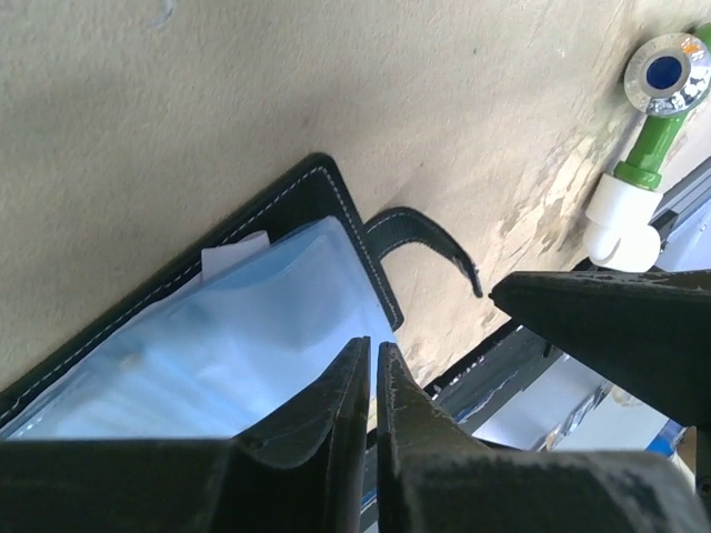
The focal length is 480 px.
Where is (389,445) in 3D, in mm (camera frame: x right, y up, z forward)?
(5, -27, 72)

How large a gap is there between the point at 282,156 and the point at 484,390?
29.5cm

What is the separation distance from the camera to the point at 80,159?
0.340 feet

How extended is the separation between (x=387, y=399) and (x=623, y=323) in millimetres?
67

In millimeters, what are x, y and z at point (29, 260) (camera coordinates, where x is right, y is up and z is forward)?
(-70, 1, 109)

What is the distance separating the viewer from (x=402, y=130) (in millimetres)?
158

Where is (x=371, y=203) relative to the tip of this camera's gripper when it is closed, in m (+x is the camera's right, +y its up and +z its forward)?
(0.000, 0.048, 0.021)

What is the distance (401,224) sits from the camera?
182mm

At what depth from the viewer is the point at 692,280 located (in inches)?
4.18

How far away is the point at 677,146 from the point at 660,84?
0.625 ft

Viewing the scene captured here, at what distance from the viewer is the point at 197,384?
0.150 meters

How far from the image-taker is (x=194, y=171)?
0.397 feet

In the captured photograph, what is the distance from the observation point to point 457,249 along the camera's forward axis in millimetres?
197

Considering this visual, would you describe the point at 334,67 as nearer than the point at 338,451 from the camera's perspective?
No

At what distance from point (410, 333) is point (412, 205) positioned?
0.277 ft

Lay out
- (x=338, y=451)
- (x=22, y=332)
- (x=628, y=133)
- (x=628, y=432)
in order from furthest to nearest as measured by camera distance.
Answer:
(x=628, y=432) > (x=628, y=133) > (x=22, y=332) > (x=338, y=451)

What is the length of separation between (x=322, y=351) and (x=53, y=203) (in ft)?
0.297

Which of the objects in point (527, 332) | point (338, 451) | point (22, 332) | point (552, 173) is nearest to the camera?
point (338, 451)

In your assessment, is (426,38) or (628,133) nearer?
(426,38)

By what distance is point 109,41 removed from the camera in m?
0.095

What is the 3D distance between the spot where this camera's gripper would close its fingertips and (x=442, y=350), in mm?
147

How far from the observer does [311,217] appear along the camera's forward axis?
14.5 cm

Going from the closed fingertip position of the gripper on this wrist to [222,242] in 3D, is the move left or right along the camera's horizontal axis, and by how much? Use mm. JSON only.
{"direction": "left", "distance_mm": 41}

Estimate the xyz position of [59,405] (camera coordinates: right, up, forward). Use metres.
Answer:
(-0.073, -0.035, 0.125)

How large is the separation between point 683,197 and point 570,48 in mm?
363

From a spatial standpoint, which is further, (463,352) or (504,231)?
(463,352)

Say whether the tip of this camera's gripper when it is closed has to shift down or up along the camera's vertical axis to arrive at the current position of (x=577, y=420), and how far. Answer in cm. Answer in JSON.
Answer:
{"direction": "down", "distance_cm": 26.1}
